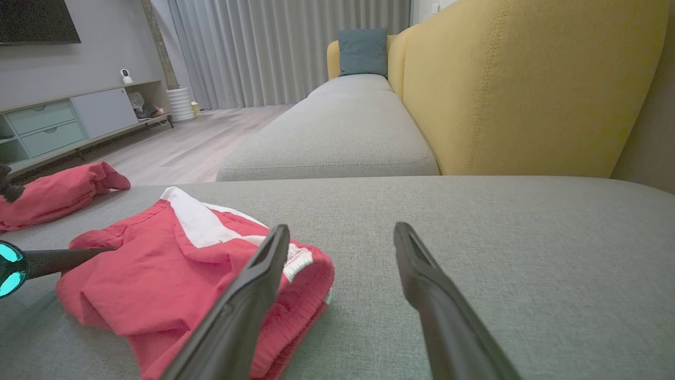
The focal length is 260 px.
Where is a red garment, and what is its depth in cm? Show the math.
Pixel: (59, 193)
Edges: (54, 174), (67, 214)
Span in pixels = √((67 - 54)² + (214 - 174)²) = 42 px
Real span ≈ 6.5 cm
Depth = focal length × real span / span in pixels = 260 × 6.5 / 42 = 40.2 cm
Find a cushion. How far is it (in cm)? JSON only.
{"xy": [362, 43], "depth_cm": 242.5}
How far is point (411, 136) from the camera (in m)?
0.690
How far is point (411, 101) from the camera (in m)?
1.100
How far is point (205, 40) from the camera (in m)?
3.339
